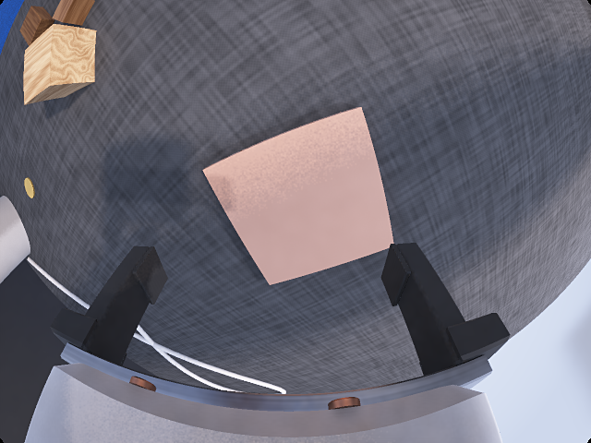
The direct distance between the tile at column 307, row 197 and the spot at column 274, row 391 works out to 0.294 m.
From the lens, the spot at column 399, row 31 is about 0.076 m away.
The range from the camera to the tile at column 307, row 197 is 0.114 m.
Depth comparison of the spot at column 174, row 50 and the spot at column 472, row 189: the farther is the spot at column 472, row 189.
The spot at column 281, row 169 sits 0.107 m from the camera.
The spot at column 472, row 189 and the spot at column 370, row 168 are 0.078 m apart.
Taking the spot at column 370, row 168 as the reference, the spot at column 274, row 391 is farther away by 0.153 m.
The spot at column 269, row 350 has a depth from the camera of 0.194 m.
